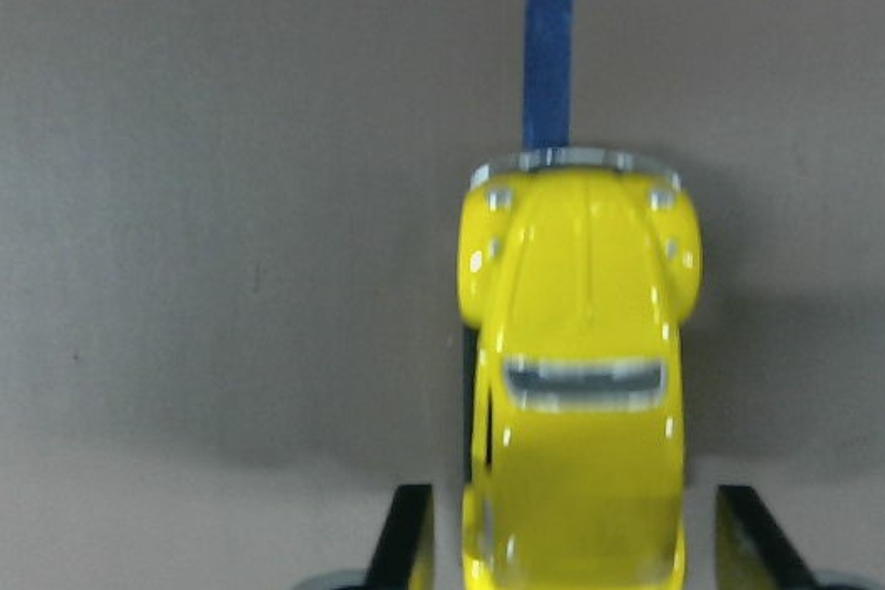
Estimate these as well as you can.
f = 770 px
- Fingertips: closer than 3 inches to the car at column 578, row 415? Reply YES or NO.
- YES
